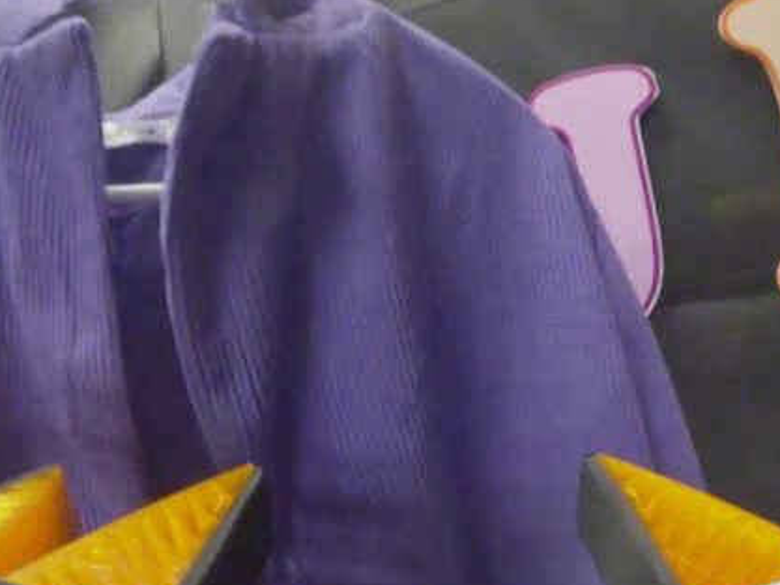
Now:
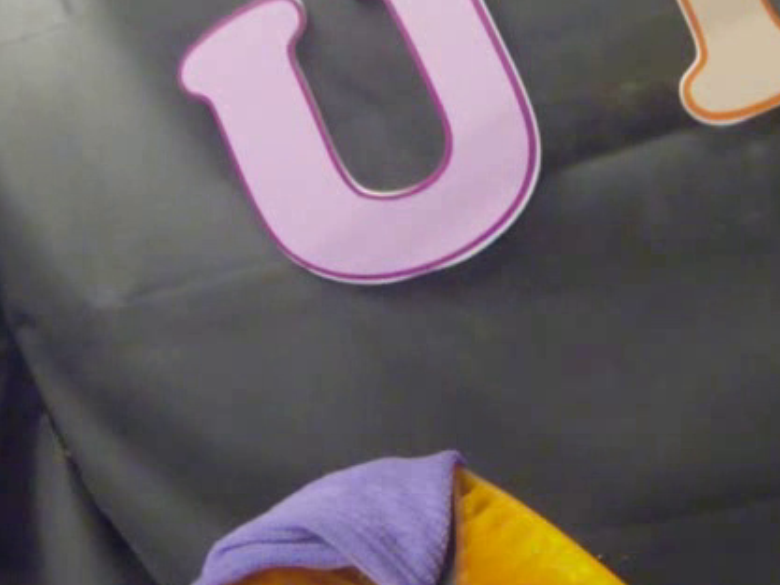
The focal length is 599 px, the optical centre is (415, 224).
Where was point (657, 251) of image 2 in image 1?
[728, 381]
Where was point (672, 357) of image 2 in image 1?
[716, 462]
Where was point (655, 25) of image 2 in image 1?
[774, 209]
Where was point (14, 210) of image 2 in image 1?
hidden
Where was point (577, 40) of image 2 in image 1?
[712, 207]
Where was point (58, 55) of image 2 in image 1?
hidden
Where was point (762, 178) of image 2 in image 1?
out of view
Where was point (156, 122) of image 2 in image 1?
hidden
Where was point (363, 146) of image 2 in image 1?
hidden
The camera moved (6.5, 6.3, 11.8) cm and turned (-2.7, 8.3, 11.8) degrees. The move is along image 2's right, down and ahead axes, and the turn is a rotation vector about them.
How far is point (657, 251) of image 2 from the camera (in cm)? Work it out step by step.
Match in image 1: (728, 381)
Lens distortion: too large to triangulate
Depth ≈ 41.1 cm
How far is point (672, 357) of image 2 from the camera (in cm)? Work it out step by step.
Match in image 1: (716, 462)
Lens distortion: too large to triangulate
Depth ≈ 41.7 cm
